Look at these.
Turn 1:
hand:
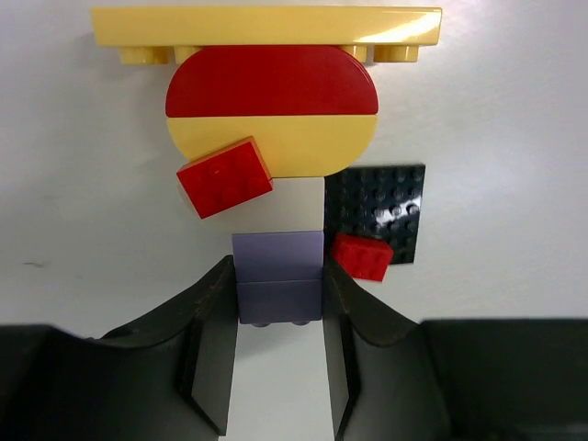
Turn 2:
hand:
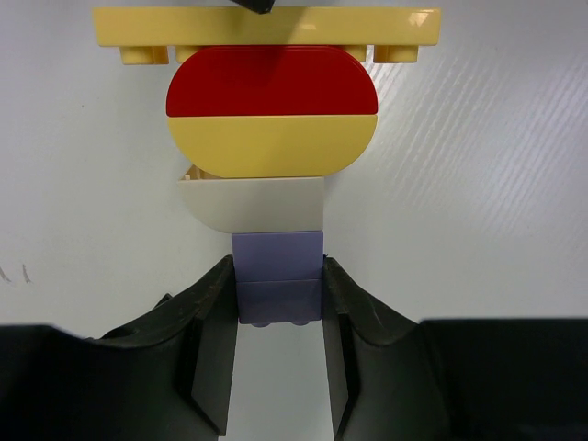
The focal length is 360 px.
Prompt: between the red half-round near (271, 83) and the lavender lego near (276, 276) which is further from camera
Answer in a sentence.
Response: Of the red half-round near (271, 83) and the lavender lego near (276, 276), the one with the larger depth is the lavender lego.

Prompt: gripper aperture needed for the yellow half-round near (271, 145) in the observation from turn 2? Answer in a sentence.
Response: A grasp on the yellow half-round near (271, 145) in the observation from turn 2 requires a jaw opening of about 0.019 m.

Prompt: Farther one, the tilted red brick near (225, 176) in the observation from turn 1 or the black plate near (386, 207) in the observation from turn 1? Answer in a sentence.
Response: For the tilted red brick near (225, 176) in the observation from turn 1 versus the black plate near (386, 207) in the observation from turn 1, the deeper object is the black plate.

